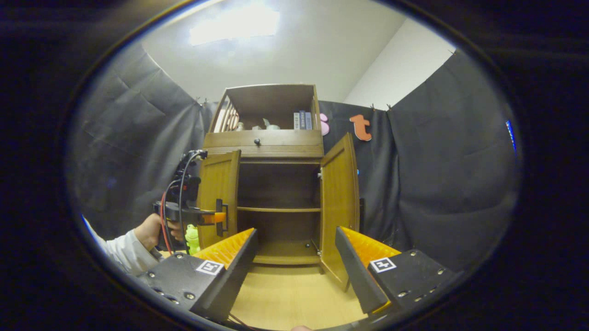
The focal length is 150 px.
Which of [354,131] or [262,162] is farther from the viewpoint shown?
[354,131]

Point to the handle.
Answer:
(221, 205)

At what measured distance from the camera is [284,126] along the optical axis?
108.9 cm

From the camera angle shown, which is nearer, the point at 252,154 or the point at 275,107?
the point at 252,154

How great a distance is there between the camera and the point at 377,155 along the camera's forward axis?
1055 mm

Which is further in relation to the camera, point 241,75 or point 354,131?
point 241,75

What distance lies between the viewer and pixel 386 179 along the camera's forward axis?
976mm

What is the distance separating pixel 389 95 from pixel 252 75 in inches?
81.21

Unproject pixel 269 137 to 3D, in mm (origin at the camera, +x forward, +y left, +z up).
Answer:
(633, 114, 159)

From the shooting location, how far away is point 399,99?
106.9 centimetres

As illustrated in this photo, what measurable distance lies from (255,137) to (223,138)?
157 millimetres

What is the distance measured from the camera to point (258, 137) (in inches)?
24.86

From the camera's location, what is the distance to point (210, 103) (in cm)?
108.7

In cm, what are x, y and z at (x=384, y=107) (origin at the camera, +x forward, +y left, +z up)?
(128.6, -98.0, 77.2)

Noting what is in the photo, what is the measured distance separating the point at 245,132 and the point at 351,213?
0.573 metres

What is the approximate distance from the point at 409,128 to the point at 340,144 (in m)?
0.986

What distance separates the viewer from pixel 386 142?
42.17 inches

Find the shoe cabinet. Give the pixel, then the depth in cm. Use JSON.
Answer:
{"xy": [271, 147], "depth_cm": 61.9}

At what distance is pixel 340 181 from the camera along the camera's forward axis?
41.0cm
